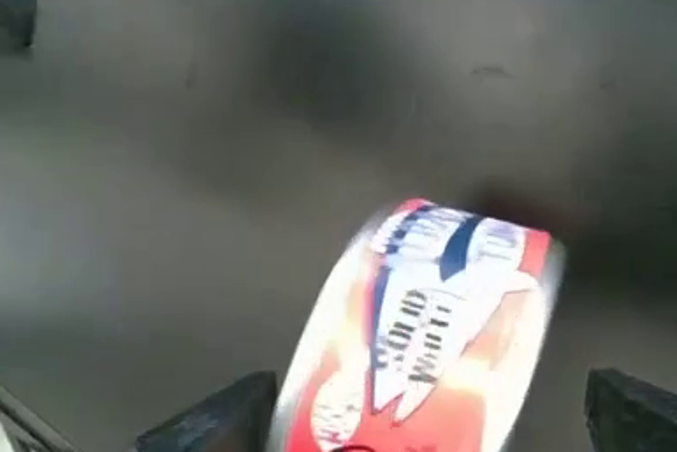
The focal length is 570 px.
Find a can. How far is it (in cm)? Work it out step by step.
Position in the image: (412, 370)
Opposite edges: (289, 373), (507, 443)
Size in the image = √((507 − 289)² + (443 − 373)²) = 229 px
True size ≈ 3.7 cm
Distance from the camera = focal length × true size / size in the image = 570 × 3.7 / 229 = 9.2 cm
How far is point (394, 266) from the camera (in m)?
0.097
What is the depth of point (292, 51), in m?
0.160
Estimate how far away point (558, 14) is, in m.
0.133
